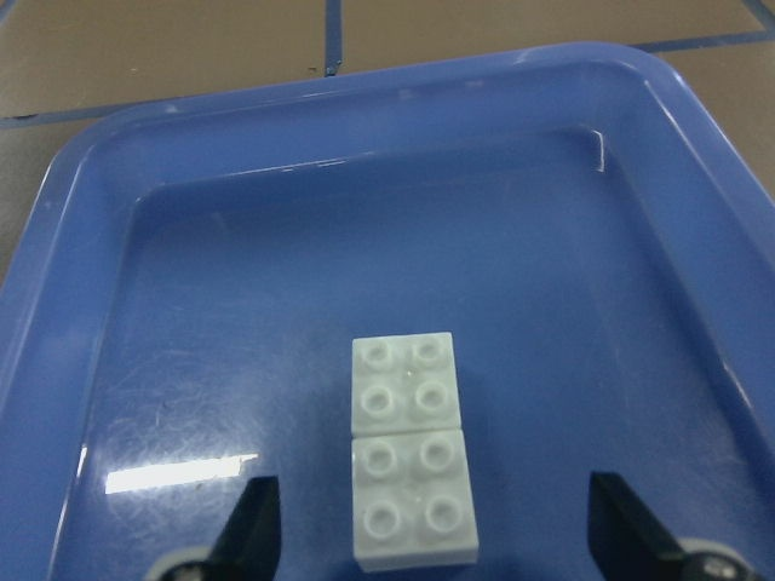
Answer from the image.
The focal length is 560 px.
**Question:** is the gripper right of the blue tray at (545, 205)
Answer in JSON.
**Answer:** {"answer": false}

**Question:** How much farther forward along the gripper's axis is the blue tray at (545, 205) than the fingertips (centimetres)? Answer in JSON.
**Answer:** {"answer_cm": 8.5}

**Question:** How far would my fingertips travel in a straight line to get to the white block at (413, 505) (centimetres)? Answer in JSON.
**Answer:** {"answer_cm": 1.3}

